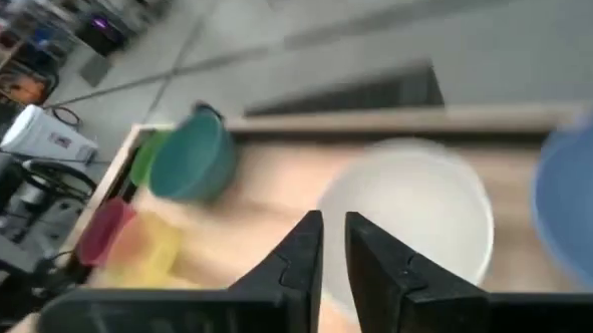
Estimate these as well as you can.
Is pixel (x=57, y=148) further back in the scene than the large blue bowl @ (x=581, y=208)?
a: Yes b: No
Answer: a
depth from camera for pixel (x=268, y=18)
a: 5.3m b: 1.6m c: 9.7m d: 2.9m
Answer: d
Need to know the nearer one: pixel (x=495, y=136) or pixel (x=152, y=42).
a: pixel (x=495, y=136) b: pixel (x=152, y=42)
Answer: a
